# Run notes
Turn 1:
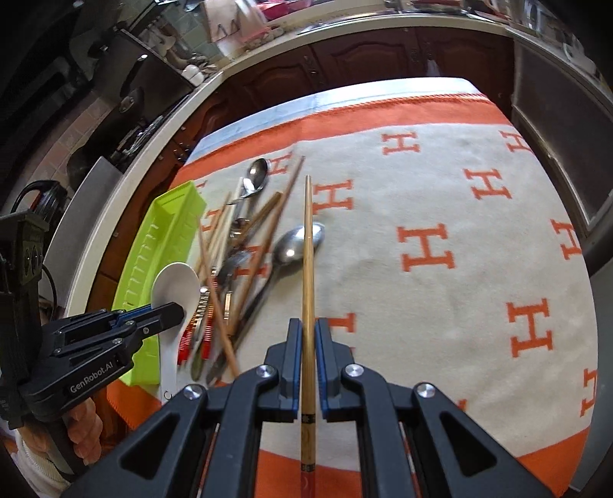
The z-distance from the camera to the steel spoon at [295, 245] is 230 millimeters.
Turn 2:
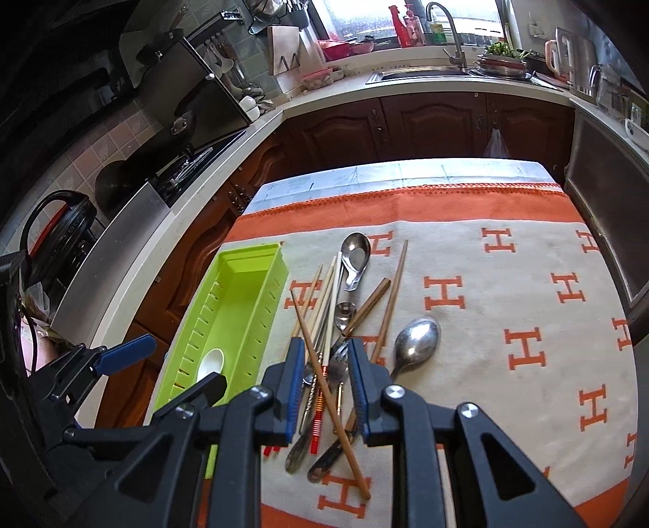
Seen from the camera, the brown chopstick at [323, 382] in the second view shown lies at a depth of 221 millimeters.
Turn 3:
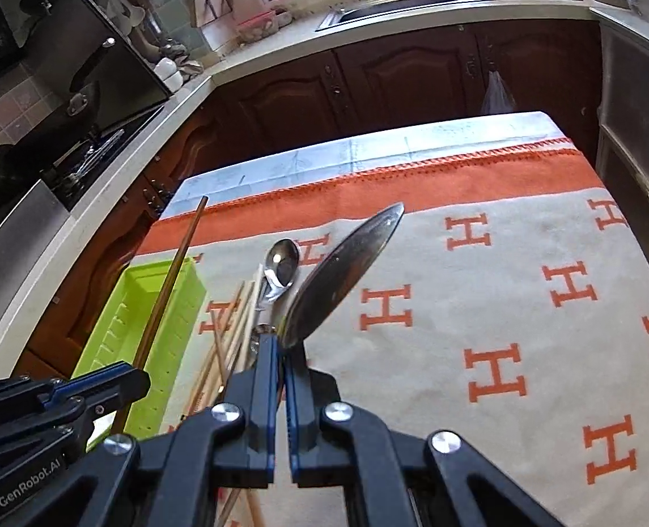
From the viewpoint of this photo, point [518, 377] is 224 millimeters away.
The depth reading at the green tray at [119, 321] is 370 millimeters.
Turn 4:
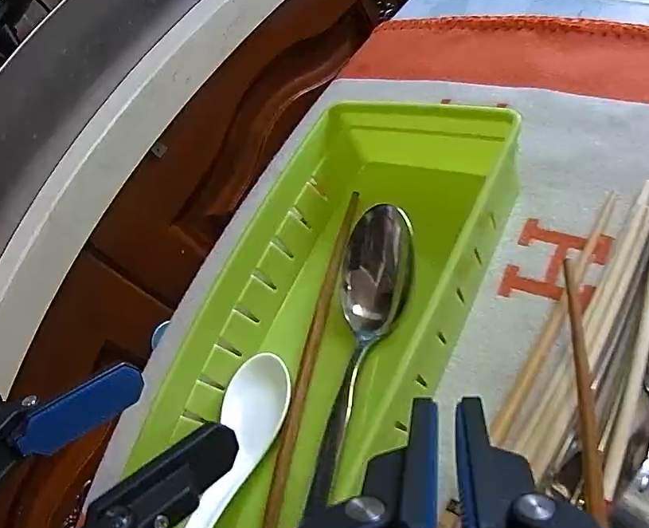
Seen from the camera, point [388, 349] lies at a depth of 227 millimeters.
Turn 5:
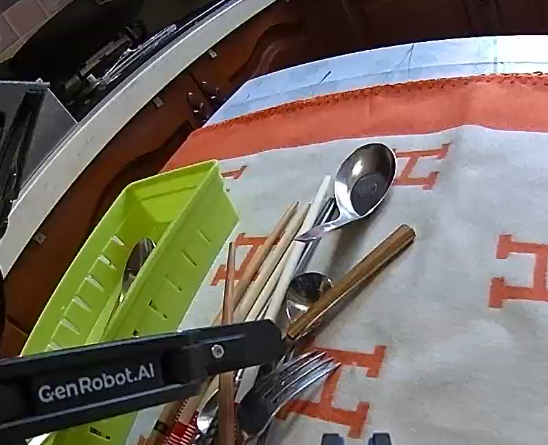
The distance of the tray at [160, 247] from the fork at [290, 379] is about 118 millimeters.
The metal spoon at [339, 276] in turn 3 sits 118 millimeters from the camera.
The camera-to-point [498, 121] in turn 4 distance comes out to 216 millimeters.
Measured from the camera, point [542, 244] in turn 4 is 217 millimeters away.
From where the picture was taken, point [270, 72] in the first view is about 645 millimeters away.
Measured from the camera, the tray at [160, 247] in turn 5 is 249 millimeters away.
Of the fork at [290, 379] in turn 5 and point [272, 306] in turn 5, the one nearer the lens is the fork at [290, 379] in turn 5.
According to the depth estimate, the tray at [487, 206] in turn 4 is 198 millimeters from the camera.
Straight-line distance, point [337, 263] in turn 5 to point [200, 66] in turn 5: 492 millimeters.
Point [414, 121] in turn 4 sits 252 millimeters from the camera.
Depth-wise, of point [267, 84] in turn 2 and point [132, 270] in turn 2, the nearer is point [132, 270] in turn 2.
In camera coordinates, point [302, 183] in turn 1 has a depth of 275 millimeters.
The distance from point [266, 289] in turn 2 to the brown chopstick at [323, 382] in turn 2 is 129 millimeters.
